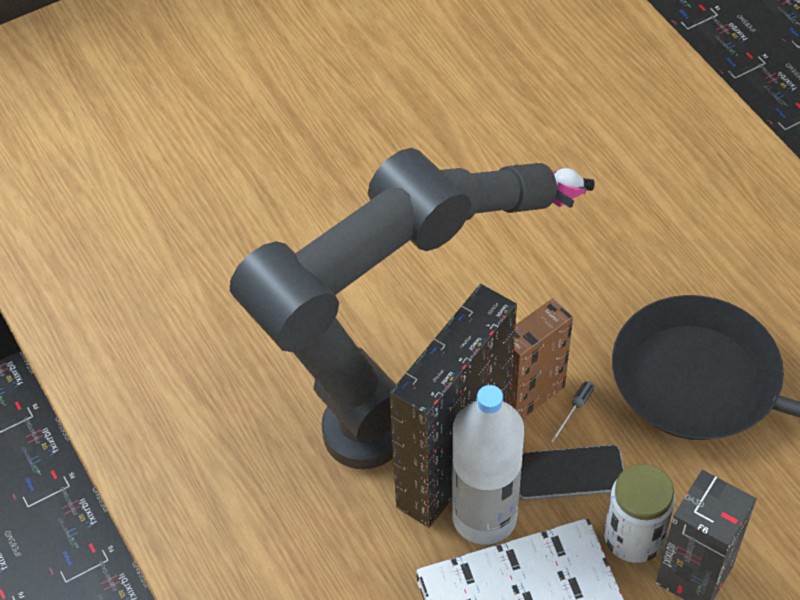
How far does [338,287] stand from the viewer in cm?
185.3

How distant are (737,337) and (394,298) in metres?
0.50

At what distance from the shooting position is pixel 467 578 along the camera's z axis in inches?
80.83

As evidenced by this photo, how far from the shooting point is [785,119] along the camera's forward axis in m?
3.69

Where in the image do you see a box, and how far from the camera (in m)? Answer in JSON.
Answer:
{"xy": [540, 356], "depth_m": 2.124}

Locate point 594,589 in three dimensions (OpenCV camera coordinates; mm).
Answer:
(251, 374, 2040)

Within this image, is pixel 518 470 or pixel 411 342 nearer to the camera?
pixel 518 470

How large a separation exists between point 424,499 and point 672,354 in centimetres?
45.5

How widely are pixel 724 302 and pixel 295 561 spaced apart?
0.72 meters

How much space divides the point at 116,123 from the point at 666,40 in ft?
3.02

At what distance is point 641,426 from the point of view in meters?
2.22

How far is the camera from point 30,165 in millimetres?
2516

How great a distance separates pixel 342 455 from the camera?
216.7 centimetres

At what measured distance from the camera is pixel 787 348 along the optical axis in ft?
7.50

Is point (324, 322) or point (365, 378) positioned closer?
point (324, 322)

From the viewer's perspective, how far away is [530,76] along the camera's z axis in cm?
260.0

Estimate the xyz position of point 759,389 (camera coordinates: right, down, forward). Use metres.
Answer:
(0.510, 0.127, 2.242)

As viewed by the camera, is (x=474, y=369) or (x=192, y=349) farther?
(x=192, y=349)

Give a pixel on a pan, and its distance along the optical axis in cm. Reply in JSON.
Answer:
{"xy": [699, 368], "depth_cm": 226.5}
